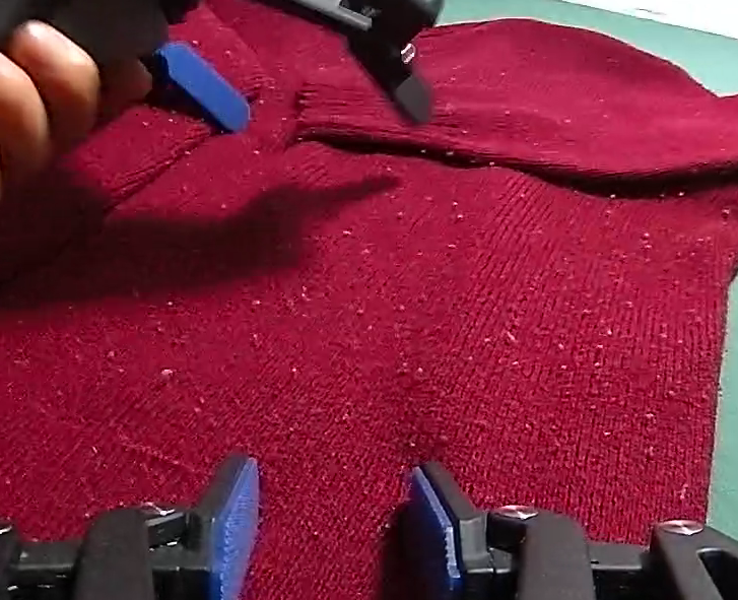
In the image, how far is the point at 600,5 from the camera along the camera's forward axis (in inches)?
25.37

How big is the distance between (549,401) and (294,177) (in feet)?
0.469

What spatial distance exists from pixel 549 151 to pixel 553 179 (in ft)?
0.059

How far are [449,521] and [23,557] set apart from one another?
0.192ft

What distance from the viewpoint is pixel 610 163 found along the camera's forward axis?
1.001ft

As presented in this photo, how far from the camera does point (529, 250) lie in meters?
0.257

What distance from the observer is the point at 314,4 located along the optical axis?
0.729 feet

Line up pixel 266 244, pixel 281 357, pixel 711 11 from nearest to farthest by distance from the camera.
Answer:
pixel 281 357 → pixel 266 244 → pixel 711 11

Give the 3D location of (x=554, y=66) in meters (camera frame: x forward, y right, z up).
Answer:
(0.416, 0.107, 0.134)

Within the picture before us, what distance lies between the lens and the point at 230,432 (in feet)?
0.598

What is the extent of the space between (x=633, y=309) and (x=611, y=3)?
50.8cm

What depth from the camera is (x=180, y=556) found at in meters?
0.093

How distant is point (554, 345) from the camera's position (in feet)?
0.711

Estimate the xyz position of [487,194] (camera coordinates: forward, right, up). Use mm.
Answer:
(285, 45, 40)

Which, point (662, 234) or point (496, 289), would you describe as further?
point (662, 234)

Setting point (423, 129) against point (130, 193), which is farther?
point (423, 129)

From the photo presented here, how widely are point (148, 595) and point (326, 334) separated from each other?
145 millimetres

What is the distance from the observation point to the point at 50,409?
18.1 cm

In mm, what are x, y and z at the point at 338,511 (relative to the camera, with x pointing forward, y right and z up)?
(167, -7, -47)

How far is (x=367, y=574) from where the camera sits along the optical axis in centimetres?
15.3

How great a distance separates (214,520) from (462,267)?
158mm

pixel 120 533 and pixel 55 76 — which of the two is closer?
pixel 120 533

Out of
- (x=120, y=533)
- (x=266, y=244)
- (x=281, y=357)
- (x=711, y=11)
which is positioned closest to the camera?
(x=120, y=533)
